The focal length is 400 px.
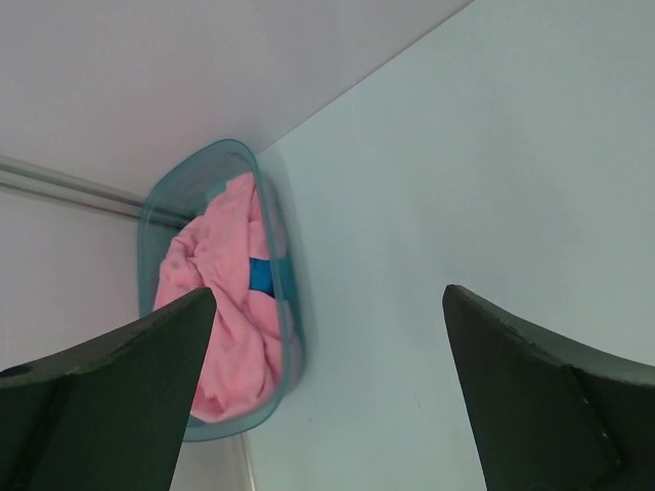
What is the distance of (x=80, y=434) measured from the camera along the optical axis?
7.0cm

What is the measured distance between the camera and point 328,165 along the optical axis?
520 mm

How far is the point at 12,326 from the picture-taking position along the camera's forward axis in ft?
1.420

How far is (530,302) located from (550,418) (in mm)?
311

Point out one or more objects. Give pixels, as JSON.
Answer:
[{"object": "pink t-shirt", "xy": [220, 307]}]

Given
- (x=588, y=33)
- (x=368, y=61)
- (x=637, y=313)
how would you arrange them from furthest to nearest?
(x=368, y=61) → (x=588, y=33) → (x=637, y=313)

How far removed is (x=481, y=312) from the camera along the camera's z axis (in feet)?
0.373

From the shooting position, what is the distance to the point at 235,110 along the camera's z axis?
1.650 ft

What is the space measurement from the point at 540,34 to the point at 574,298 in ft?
0.850

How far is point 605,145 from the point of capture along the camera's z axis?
343 millimetres

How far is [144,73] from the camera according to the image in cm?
41.7

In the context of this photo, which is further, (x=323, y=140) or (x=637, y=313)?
(x=323, y=140)

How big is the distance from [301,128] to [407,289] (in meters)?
0.278

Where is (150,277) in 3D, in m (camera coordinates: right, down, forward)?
(-0.265, 0.043, 0.587)

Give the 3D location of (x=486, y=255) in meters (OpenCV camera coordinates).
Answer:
(0.150, 0.006, 0.385)

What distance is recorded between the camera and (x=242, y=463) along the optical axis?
515mm

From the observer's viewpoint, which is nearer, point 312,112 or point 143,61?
point 143,61

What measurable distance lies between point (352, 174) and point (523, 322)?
0.406 m
